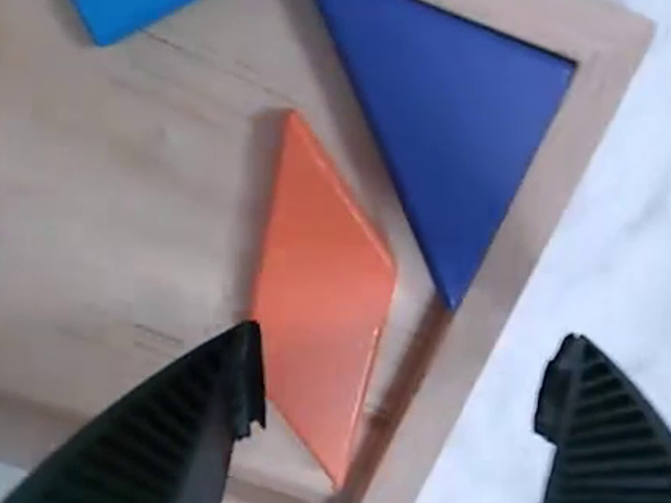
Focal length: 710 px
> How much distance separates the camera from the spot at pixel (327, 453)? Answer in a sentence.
From where the picture was taken, the spot at pixel (327, 453) is about 13.7 centimeters away.
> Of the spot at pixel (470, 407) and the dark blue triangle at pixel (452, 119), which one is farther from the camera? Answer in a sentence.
For the dark blue triangle at pixel (452, 119) versus the spot at pixel (470, 407), the deeper object is the spot at pixel (470, 407).
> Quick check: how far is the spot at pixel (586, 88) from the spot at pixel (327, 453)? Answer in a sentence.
Measured in 3D, the distance from the spot at pixel (586, 88) to the spot at pixel (327, 453) is 8.0 centimeters.
